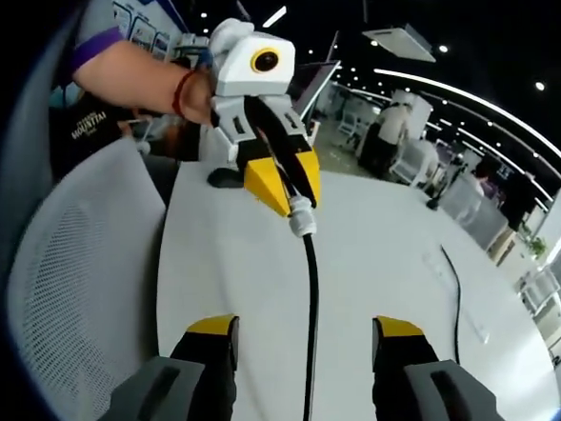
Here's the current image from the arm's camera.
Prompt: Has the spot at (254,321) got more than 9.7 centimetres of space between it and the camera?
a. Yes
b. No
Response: a. Yes

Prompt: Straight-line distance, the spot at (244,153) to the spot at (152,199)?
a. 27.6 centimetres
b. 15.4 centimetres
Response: a. 27.6 centimetres

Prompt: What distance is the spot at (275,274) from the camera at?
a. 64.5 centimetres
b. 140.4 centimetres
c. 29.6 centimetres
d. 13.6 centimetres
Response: c. 29.6 centimetres

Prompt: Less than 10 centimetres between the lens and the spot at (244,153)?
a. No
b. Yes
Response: a. No

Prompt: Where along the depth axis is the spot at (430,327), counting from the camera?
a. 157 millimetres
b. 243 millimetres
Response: b. 243 millimetres

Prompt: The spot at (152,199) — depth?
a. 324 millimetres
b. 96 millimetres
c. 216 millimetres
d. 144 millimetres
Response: a. 324 millimetres

